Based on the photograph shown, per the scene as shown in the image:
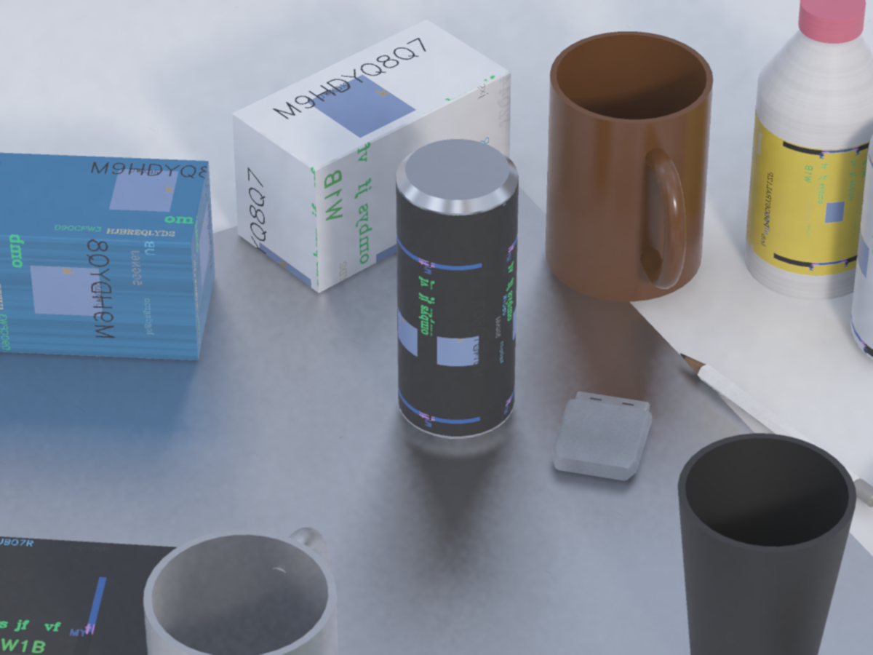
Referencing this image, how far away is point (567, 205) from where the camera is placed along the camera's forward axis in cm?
150.1

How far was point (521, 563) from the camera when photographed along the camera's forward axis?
54.25 inches

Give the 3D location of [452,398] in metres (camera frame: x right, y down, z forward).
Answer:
(0.007, 0.032, 1.422)

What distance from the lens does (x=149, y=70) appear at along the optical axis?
1677mm

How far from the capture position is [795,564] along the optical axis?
1.241 meters

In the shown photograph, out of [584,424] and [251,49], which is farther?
[251,49]

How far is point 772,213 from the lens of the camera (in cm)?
150.4

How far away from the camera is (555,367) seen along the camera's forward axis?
4.861 feet

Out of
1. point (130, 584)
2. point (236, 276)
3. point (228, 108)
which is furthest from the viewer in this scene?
point (228, 108)

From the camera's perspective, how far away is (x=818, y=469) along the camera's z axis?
128.3 cm

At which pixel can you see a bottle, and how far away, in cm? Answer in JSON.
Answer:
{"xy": [811, 155], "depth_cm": 147.3}

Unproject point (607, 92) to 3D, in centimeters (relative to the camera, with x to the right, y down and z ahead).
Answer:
(8.2, -11.2, 153.1)

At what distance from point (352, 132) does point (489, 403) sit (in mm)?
158

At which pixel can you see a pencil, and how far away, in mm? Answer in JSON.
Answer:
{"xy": [764, 415], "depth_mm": 1443}

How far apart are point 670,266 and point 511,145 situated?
0.186m

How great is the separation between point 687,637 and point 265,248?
1.062 feet

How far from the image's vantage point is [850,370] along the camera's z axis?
148.4cm

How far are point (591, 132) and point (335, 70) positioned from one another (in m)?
0.147

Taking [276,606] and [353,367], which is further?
[353,367]
